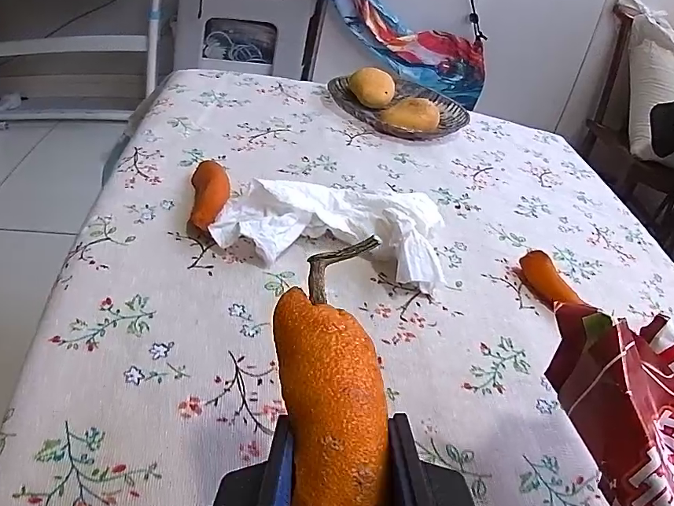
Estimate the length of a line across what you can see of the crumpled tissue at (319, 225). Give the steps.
True size ≈ 12.2 cm
Edge pixels: (219, 210), (434, 244)
Size in the image = √((434 - 219)² + (244 - 210)²) = 218 px
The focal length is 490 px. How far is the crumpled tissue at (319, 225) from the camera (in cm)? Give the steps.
Distance from the camera = focal length · true size / size in the image = 490 · 12.2 / 218 = 27.4 cm
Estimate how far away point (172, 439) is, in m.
0.18
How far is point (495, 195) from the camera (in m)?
0.40
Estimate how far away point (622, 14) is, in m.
1.07
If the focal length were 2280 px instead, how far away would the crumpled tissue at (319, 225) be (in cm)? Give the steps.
Distance from the camera = focal length · true size / size in the image = 2280 · 12.2 / 218 = 127.6 cm
